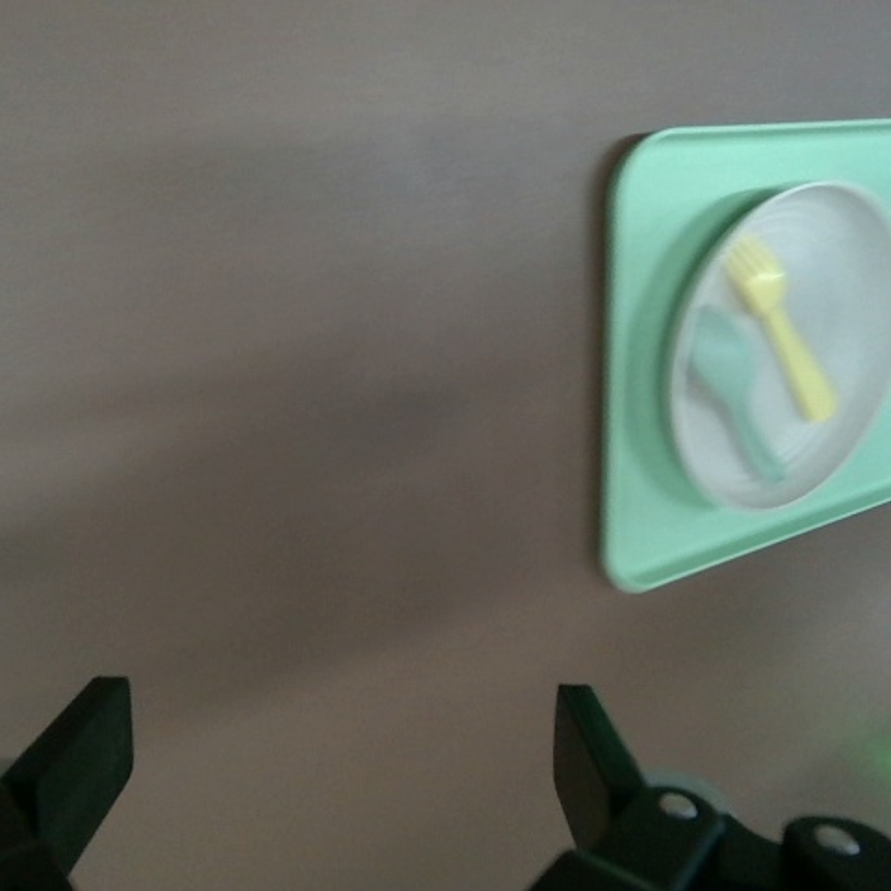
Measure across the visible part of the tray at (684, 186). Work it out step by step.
Physical span: about 26.9 cm
Edge pixels: (789, 125), (789, 537)
Apparent span = 537 - 125 = 412 px
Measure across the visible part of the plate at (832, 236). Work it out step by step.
Physical span: about 20.6 cm
Edge pixels: (733, 506), (841, 182)
Apparent span = sqrt((841 - 733)^2 + (506 - 182)^2) = 342 px
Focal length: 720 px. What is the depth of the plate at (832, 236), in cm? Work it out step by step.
Depth = focal length * physical span / apparent span = 720 * 20.6 / 342 = 43.4 cm
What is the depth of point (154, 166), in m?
0.276
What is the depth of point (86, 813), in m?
0.129
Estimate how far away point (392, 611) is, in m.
0.381
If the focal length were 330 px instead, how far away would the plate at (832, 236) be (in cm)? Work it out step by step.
Depth = focal length * physical span / apparent span = 330 * 20.6 / 342 = 19.9 cm
